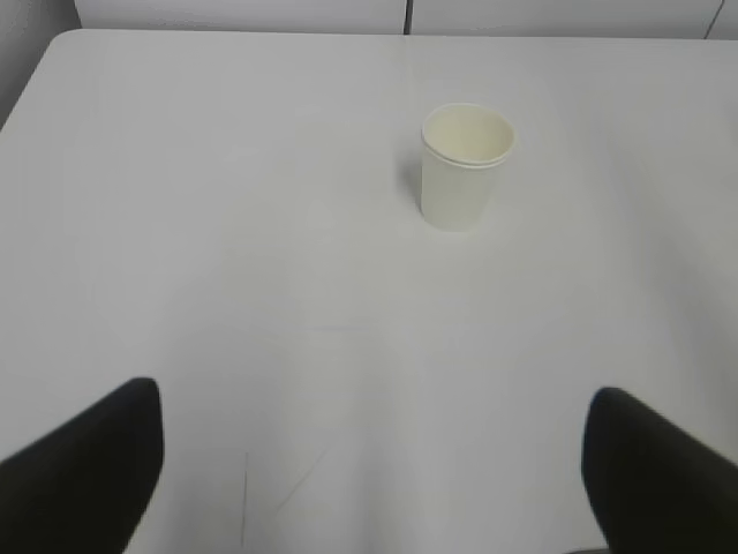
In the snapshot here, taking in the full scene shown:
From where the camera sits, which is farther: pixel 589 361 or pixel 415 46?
pixel 415 46

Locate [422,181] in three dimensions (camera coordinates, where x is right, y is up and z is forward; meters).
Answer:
(0.042, 0.060, 0.449)

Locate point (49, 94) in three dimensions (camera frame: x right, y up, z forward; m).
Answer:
(-0.311, 0.160, 0.557)

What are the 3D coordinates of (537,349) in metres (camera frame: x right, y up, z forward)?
(0.118, -0.064, 0.397)

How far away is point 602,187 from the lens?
20.25 inches

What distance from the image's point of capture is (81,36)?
24.78 inches

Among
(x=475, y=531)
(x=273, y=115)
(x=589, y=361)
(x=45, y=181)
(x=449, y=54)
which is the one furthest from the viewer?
(x=449, y=54)

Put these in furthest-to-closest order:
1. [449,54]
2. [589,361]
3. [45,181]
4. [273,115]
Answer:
[449,54], [273,115], [45,181], [589,361]

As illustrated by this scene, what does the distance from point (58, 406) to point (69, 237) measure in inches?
5.69

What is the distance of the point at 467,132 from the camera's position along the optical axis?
457mm

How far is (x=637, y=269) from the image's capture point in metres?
0.452

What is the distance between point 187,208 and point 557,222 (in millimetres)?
310

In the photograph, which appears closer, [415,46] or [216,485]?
[216,485]

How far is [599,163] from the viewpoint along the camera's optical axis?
53.8 cm

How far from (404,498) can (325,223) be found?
0.223 metres

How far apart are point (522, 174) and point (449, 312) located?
7.00 inches

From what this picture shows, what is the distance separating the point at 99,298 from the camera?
15.91 inches

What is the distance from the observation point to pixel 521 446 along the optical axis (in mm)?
351

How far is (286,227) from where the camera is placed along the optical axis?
45.9cm

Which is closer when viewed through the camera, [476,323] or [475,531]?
[475,531]

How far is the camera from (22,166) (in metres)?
0.488

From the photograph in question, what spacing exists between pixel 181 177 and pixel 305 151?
0.365 ft

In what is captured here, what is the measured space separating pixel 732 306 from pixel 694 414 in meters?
0.110
